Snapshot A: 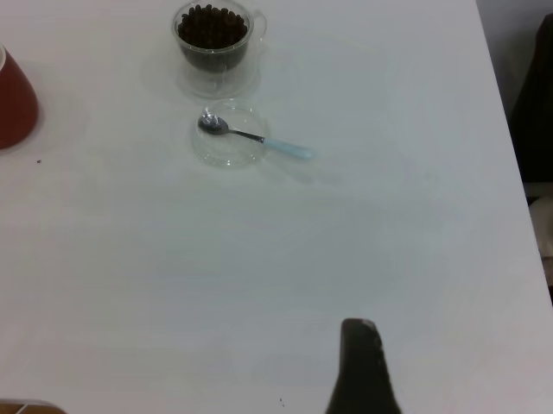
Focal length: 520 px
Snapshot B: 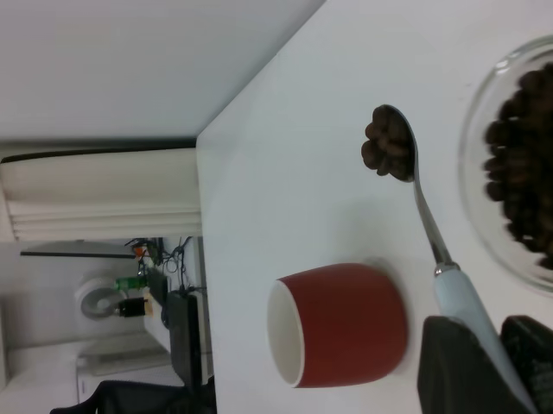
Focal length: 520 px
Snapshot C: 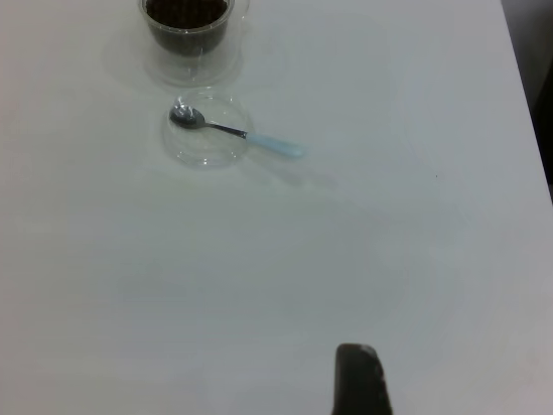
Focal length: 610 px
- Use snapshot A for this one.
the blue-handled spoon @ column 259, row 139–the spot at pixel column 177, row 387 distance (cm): 27.2
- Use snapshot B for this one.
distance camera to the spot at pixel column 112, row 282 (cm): 280.9
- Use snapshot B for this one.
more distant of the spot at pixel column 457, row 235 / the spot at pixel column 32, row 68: spot at pixel column 32, row 68
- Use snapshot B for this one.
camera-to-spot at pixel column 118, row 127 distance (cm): 90.1
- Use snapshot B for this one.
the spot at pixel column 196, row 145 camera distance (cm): 100.0
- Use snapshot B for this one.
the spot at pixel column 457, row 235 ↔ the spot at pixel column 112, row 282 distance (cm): 267.5
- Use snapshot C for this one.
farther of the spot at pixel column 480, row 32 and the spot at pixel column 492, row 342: spot at pixel column 480, row 32
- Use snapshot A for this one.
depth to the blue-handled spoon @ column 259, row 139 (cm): 57.6
